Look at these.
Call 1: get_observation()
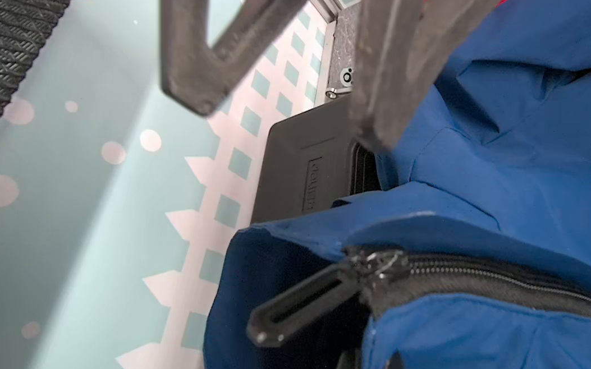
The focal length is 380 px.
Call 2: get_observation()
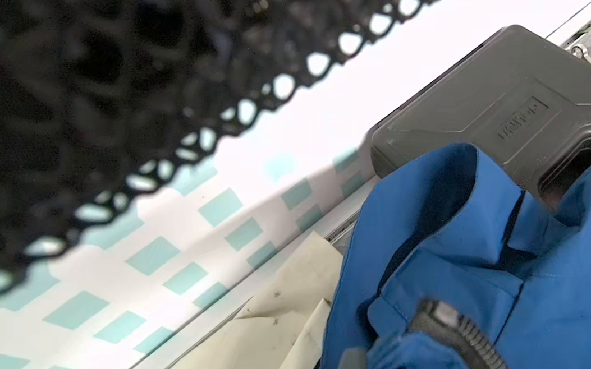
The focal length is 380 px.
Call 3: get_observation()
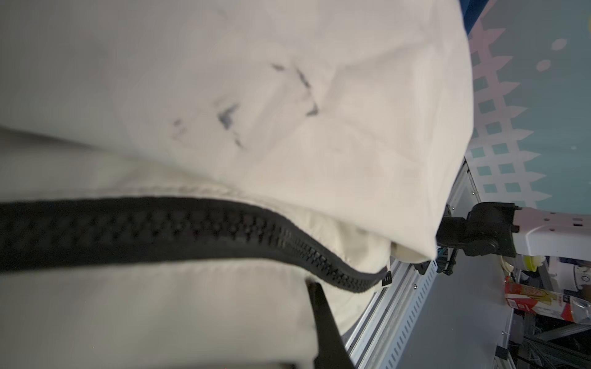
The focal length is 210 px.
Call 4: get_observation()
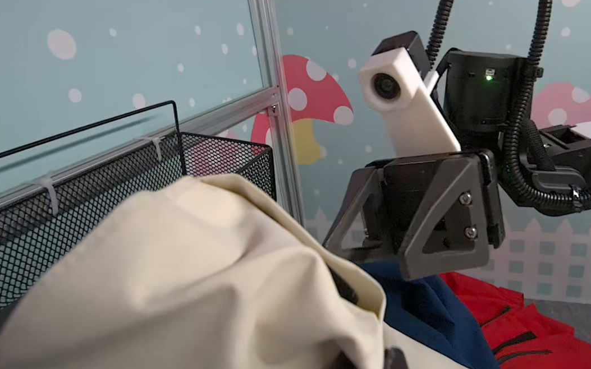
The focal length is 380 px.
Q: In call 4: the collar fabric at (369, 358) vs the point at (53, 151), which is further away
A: The point at (53, 151)
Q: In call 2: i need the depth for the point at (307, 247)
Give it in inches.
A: 14.7 inches
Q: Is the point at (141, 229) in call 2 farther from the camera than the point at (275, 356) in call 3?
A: Yes
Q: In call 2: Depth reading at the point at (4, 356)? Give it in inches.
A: 12.2 inches
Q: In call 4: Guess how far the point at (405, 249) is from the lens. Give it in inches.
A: 7.8 inches
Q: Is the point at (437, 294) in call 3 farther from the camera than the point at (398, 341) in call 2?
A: Yes
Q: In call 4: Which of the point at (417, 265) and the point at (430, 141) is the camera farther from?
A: The point at (430, 141)
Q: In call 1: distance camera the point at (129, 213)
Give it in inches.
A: 15.1 inches
